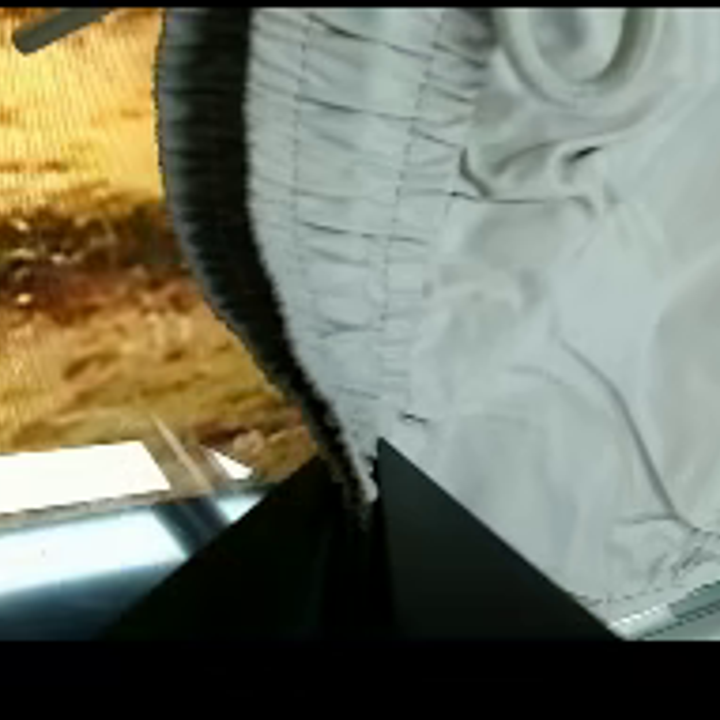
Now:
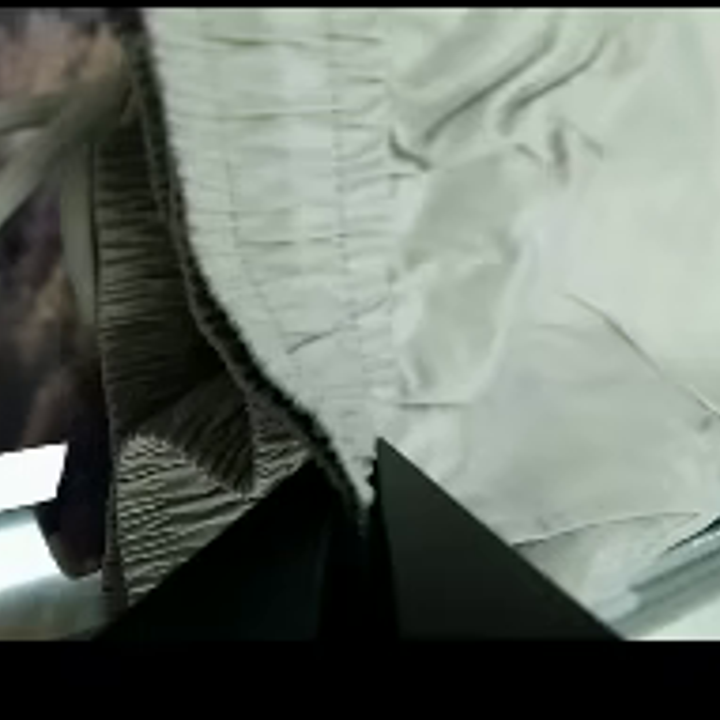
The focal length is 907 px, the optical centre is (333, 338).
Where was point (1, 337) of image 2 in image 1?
moved
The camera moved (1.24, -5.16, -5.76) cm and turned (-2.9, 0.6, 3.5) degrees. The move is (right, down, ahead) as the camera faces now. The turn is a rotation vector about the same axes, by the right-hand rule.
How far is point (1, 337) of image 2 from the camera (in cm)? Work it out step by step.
Same point in image 1: it moved, so can't triangulate
Estimated depth ≈ 19.8 cm
